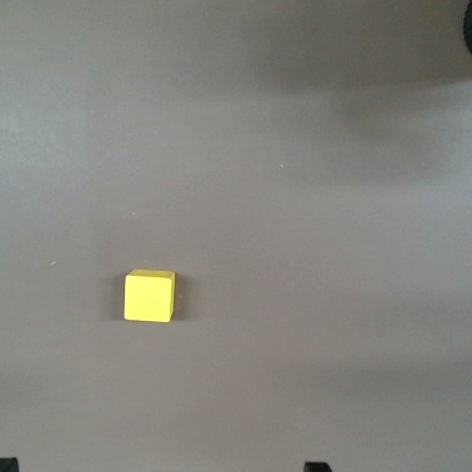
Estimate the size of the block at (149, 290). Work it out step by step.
Actual size ~ 5.7 cm
Endpoints: (148, 321), (151, 270)
Size in pixels = sqrt((151 - 148)**2 + (321 - 270)**2) = 51 px
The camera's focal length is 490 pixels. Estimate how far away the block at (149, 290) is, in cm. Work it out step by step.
Distance from the camera = focal length * actual size / size in pixels = 490 * 5.7 / 51 = 54.8 cm
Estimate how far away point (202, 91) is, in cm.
52.1
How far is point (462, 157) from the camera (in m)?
0.53
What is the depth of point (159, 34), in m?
0.51
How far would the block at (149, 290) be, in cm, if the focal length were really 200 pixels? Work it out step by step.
Distance from the camera = focal length * actual size / size in pixels = 200 * 5.7 / 51 = 22.4 cm
